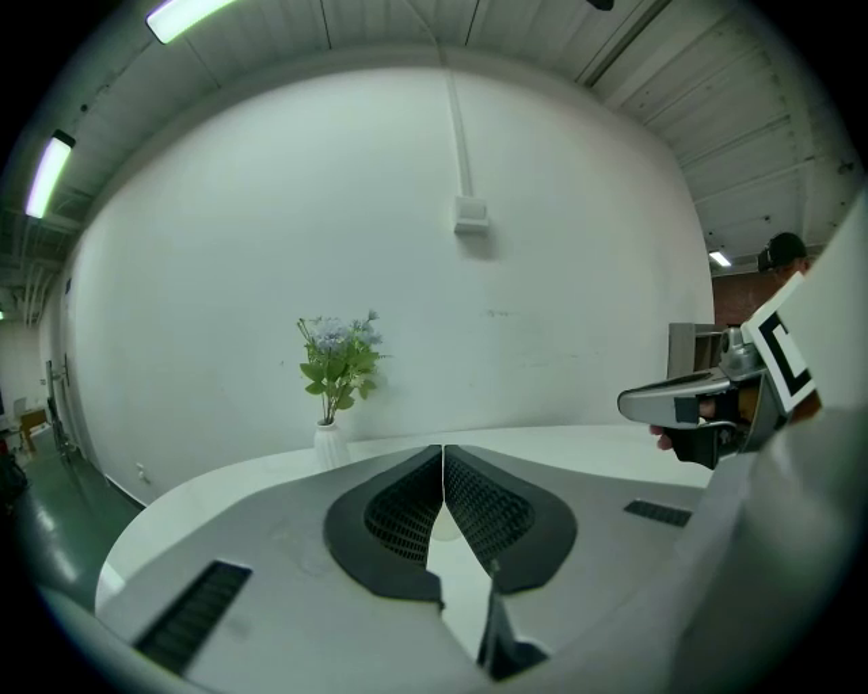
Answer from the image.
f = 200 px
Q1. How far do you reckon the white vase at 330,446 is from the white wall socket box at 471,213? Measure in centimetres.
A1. 58.3

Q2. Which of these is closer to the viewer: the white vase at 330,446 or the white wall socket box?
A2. white vase

